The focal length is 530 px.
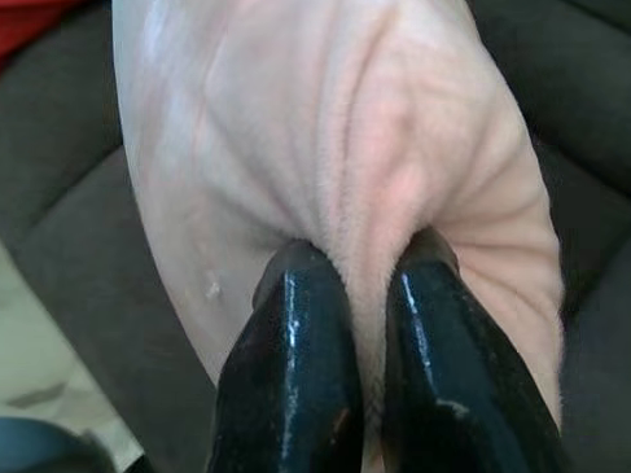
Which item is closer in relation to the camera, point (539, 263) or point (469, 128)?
point (469, 128)

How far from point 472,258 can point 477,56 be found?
0.038 meters

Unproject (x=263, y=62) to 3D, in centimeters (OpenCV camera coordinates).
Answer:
(-1.0, -3.5, 10.4)

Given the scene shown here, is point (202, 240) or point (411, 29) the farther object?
point (202, 240)

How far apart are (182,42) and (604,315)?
437 mm

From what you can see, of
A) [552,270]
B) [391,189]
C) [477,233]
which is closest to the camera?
[391,189]

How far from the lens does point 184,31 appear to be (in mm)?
140

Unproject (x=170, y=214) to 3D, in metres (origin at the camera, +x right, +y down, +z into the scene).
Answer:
(-0.039, -0.006, 0.140)

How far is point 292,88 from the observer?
9.4cm

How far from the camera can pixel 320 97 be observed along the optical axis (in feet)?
0.291

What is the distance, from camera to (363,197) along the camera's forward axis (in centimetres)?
7.8

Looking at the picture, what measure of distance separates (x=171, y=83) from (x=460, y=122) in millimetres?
85

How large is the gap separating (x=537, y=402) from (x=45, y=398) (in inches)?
41.53

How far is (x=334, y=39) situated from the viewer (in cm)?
9.5

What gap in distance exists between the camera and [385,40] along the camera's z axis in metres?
0.094

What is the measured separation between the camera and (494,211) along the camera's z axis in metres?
0.102

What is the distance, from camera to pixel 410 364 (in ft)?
0.204

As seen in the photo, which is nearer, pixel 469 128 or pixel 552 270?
pixel 469 128

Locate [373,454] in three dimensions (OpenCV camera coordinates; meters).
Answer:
(0.008, 0.030, 0.072)

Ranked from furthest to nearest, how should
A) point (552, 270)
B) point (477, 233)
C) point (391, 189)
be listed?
point (552, 270)
point (477, 233)
point (391, 189)

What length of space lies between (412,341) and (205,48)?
0.095 metres

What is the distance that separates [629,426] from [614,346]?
8.1cm

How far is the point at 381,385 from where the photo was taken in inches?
2.73
